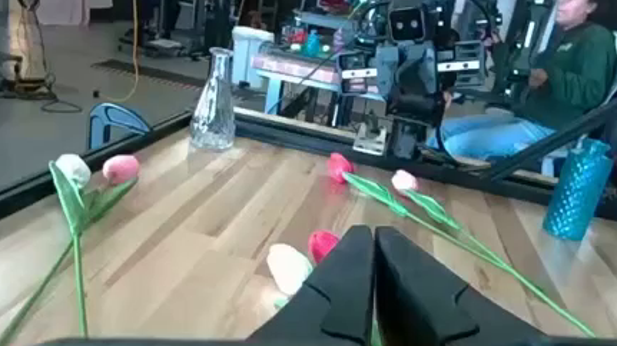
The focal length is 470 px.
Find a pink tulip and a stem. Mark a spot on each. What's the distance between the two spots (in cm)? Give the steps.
Pink tulip: pixel (122, 166), depth ~ 52.4 cm
Stem: pixel (10, 330), depth ~ 30.5 cm
Difference in the image plane ~ 11.4 cm
Depth difference = 52.4 - 30.5 = 21.9 cm
Total distance = sqrt(difference in the image plane**2 + depth difference**2) = sqrt(11.4**2 + 21.9**2) = 24.7 cm
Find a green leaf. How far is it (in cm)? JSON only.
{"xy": [67, 192], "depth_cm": 42.2}
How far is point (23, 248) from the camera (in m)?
0.389
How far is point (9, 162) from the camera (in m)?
2.514
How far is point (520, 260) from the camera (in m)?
0.544
